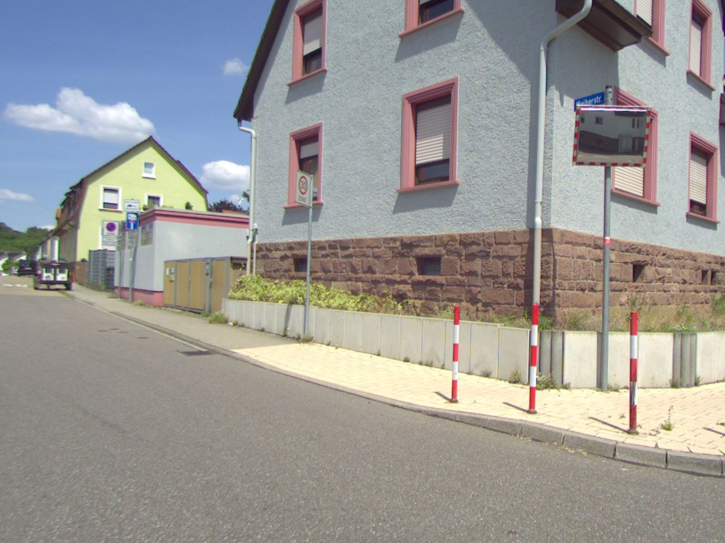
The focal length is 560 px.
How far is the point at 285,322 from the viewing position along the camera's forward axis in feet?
38.8

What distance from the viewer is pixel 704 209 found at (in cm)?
1245

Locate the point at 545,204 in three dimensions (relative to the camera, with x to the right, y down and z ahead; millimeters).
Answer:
(2661, -936, 7947)

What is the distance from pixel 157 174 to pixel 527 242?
4075 centimetres

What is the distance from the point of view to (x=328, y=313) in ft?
34.7

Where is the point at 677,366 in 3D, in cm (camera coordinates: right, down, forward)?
(406, 118, 689)

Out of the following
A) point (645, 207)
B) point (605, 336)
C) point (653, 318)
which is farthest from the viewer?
point (645, 207)

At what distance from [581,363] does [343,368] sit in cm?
332

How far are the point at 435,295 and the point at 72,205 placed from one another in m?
41.0

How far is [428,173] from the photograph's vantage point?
10520 mm

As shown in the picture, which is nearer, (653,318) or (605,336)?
(605,336)

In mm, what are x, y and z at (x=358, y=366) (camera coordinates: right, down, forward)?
(-49, 1368, 8343)

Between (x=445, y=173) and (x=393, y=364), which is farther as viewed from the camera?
(x=445, y=173)

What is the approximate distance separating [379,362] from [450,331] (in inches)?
50.2

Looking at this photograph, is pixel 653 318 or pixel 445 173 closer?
pixel 653 318

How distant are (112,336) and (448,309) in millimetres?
6763

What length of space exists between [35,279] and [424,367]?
95.1 feet

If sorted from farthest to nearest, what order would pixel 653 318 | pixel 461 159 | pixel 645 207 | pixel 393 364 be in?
pixel 645 207 > pixel 461 159 > pixel 393 364 > pixel 653 318

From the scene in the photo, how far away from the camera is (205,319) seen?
14500mm

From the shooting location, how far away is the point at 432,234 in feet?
31.8

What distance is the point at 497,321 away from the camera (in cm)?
746

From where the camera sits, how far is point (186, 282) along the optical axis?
1755 cm

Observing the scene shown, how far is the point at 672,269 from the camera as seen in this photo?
10.6 m
